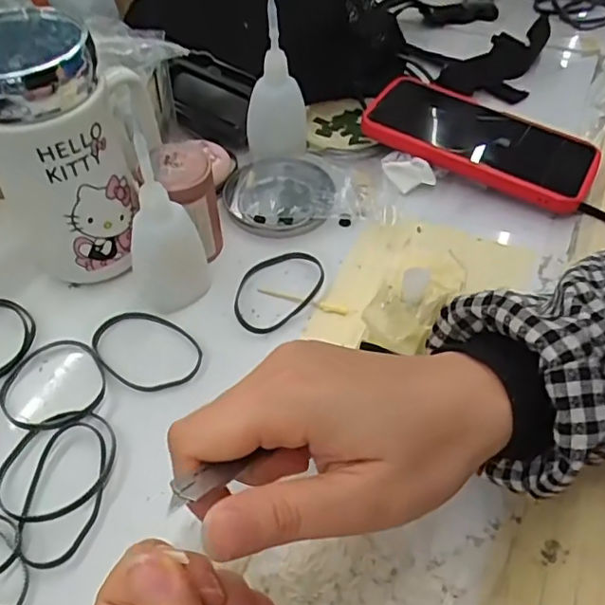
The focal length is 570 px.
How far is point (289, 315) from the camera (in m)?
0.36
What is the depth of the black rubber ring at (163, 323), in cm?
33.9
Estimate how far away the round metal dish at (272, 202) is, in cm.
41.5
